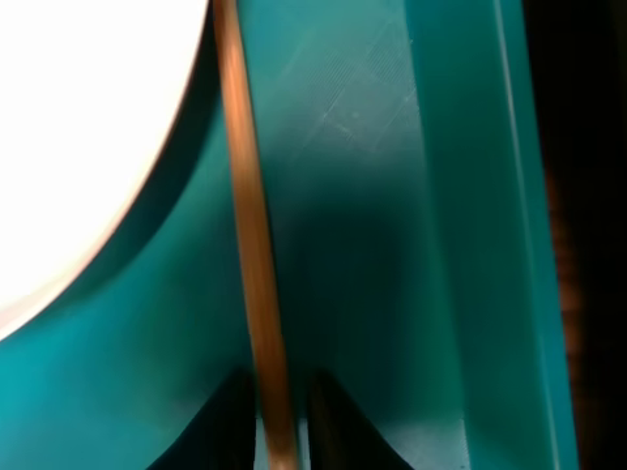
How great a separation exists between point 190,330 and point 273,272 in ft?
0.084

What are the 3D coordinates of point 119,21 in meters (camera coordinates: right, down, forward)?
(-0.044, -0.049, 0.092)

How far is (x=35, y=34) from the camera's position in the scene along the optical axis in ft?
0.309

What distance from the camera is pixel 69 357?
0.334 ft

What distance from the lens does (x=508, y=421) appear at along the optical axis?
0.301 feet

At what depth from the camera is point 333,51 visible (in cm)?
9.2

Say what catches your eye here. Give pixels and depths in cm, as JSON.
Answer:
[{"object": "small white plate", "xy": [24, 170], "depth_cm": 9.7}, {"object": "chopstick", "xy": [255, 261], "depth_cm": 9.3}]

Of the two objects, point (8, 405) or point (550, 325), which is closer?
point (550, 325)

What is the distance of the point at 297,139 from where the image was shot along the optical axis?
9.4 centimetres

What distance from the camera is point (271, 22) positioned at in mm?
92

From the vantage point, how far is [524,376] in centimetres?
8.7

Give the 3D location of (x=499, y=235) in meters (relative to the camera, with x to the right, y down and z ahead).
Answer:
(0.036, 0.000, 0.085)

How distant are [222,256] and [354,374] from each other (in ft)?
0.133

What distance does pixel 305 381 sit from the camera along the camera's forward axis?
0.323 feet

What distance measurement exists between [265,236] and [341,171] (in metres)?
0.022

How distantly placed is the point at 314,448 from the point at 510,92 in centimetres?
7.8
